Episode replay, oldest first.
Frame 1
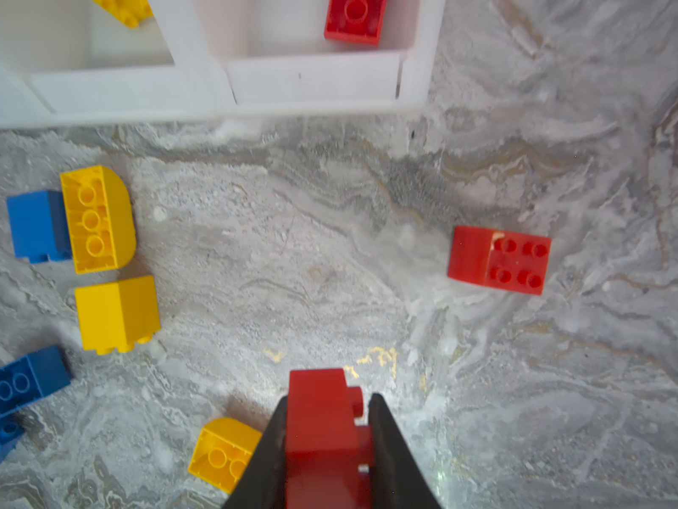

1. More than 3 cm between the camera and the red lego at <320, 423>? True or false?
true
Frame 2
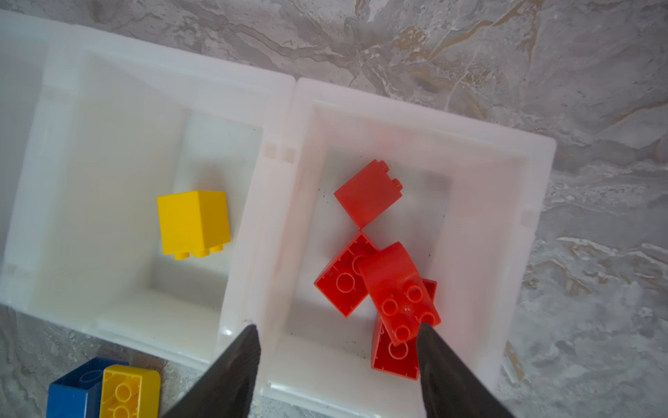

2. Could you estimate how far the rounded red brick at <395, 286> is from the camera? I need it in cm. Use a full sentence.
The camera depth at the rounded red brick at <395, 286> is 14.1 cm.
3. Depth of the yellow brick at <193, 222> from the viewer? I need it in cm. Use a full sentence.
Looking through the camera, the yellow brick at <193, 222> is about 15.9 cm away.
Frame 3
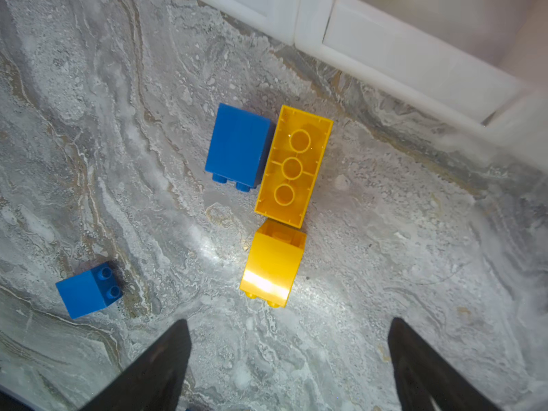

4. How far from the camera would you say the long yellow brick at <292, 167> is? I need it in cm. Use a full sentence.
The long yellow brick at <292, 167> has a depth from the camera of 14.4 cm.
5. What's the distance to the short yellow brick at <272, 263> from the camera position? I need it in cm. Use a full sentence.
The distance from the camera to the short yellow brick at <272, 263> is 14.4 cm.
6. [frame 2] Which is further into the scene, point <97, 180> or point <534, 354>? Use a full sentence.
Between point <97, 180> and point <534, 354>, the object deeper in the scene is point <534, 354>.
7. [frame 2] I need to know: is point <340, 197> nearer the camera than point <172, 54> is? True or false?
false
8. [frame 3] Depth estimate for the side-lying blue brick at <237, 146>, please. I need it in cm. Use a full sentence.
Judging by eye, the side-lying blue brick at <237, 146> is 13.6 cm from the camera.
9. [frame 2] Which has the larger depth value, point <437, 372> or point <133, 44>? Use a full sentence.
Between point <437, 372> and point <133, 44>, the object deeper in the scene is point <133, 44>.
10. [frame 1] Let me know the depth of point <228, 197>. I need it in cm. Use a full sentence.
Point <228, 197> sits 19.9 cm from the camera.
